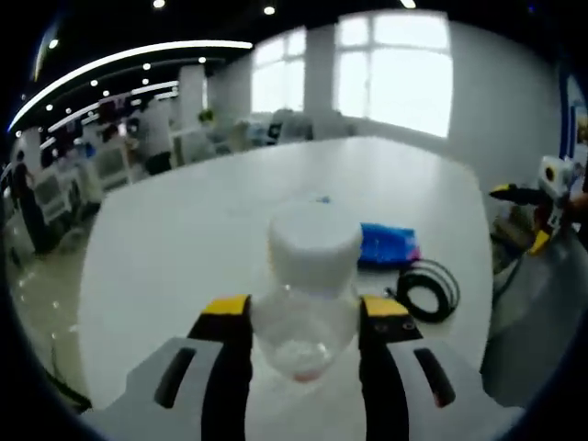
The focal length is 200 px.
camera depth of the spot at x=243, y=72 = 12.5 ft.
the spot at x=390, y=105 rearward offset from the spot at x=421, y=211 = 5.2 ft.
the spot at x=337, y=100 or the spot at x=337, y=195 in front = The spot at x=337, y=195.
